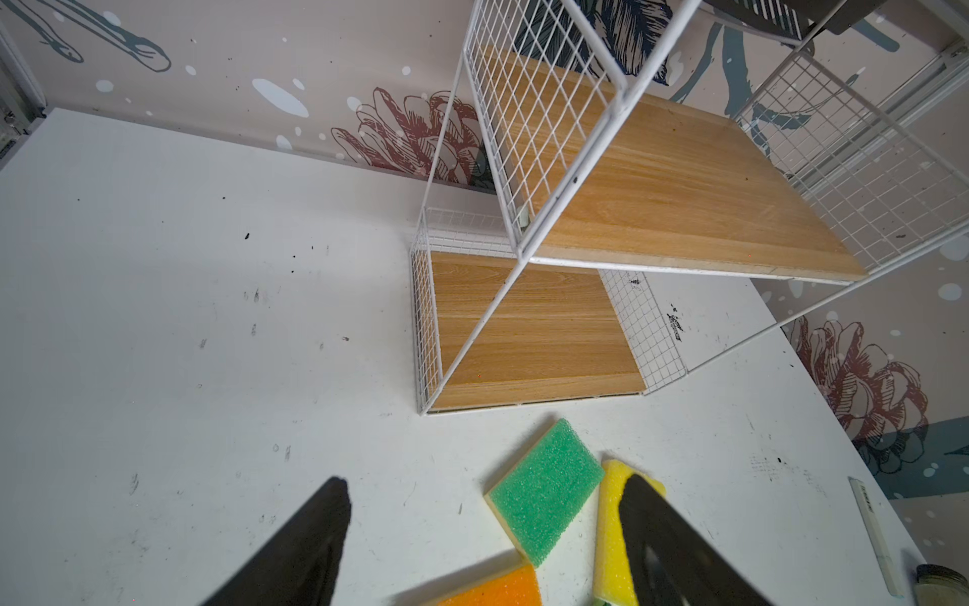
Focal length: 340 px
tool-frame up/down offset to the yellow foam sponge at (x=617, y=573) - 269 mm down
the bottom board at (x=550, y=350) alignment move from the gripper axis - 89 mm right and 161 mm down
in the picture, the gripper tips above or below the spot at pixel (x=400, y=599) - above
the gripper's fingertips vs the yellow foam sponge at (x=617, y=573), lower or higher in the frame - higher
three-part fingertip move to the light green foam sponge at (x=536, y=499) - 54 mm right, 220 mm down and 146 mm forward
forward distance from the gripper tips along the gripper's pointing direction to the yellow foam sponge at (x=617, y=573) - 111 mm
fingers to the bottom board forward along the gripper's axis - 291 mm
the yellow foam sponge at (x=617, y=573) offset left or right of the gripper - 127 mm right
